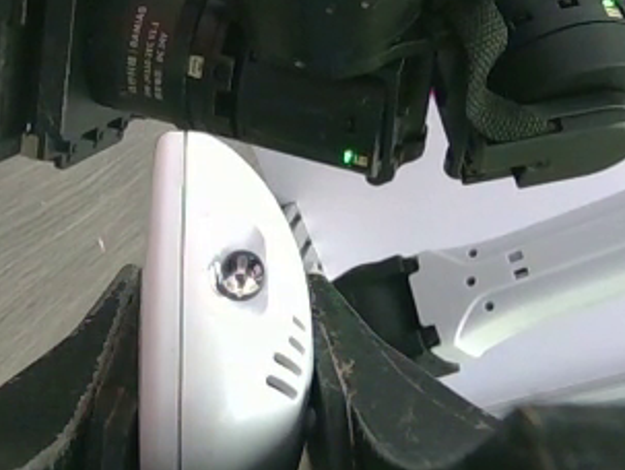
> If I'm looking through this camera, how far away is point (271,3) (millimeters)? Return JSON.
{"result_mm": 205}
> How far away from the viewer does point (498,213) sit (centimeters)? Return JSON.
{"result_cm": 83.1}
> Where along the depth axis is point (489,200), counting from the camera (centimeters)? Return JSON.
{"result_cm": 82.6}
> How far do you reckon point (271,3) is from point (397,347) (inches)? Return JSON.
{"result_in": 13.1}
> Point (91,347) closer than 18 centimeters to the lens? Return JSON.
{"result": true}
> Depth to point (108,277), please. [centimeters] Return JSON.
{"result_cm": 44.9}
